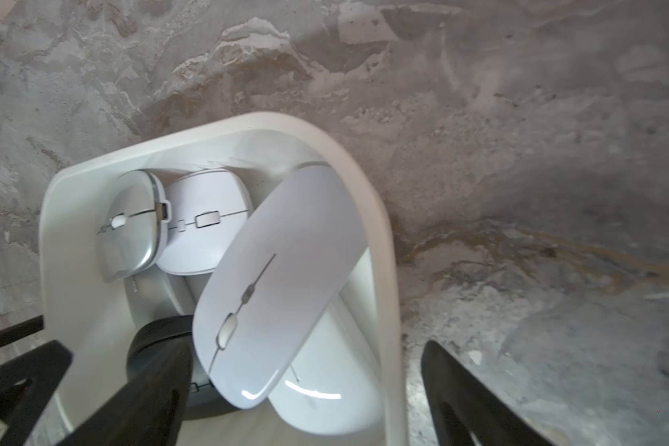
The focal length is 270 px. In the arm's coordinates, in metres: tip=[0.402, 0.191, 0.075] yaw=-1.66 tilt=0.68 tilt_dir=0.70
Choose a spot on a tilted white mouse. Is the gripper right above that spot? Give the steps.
Tilted white mouse: pixel (282, 281)
Where the gripper would land: (363, 299)
Offset right in the picture ~ -0.020 m
Offset up in the picture ~ 0.018 m
Picture right, in the arm's axes = (cos(yaw), sin(yaw)) = (cos(-1.66), sin(-1.66)) = (-0.089, -0.996)
Picture up, in the arm's axes = (-sin(yaw), cos(yaw)) = (0.996, -0.089)
Move = offset right * picture right + offset up * picture up = -0.020 * (-0.089, -0.996) + 0.018 * (0.996, -0.089) = (0.020, 0.018) m
Target = tip + move = (0.402, 0.191) + (0.020, 0.018) = (0.422, 0.209) m
Length of the move = sqrt(0.020**2 + 0.018**2) = 0.027 m
Lined up (within 0.02 m)? 0.027 >= 0.02, so no
